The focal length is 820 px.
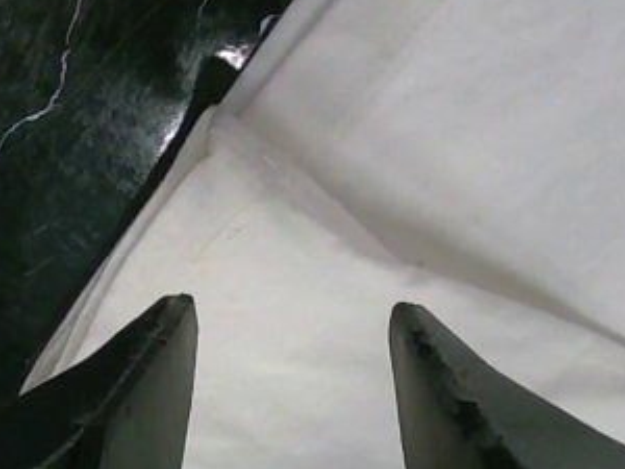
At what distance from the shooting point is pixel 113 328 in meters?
0.200

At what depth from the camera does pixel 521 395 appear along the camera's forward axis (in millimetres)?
99

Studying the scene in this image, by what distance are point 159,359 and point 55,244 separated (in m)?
0.087

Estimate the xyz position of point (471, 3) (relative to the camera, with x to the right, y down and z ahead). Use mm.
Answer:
(33, -49, 170)

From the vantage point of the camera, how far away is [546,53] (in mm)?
179

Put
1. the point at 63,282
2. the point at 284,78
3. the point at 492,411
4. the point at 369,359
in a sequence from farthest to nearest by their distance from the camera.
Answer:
the point at 369,359
the point at 63,282
the point at 284,78
the point at 492,411

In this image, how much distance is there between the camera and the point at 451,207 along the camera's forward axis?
201 mm

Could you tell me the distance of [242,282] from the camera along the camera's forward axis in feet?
0.658

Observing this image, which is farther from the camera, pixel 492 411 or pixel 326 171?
pixel 326 171

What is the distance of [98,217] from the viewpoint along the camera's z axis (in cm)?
19.0

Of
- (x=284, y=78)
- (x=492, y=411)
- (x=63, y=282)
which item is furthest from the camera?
(x=63, y=282)

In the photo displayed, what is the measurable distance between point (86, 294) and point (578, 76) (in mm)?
128

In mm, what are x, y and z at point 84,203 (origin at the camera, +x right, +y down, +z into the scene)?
(-53, -7, 187)

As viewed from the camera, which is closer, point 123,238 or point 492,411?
point 492,411

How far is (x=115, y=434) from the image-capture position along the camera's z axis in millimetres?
92

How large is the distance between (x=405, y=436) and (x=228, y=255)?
0.214 feet

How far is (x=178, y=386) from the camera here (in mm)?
136

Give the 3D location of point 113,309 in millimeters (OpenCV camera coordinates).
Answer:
(-48, 18, 197)

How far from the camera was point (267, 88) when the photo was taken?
0.575ft

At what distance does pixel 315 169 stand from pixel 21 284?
0.078 metres

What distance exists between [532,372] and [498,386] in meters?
0.130

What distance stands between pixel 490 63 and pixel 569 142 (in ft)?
0.102

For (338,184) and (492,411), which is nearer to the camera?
(492,411)
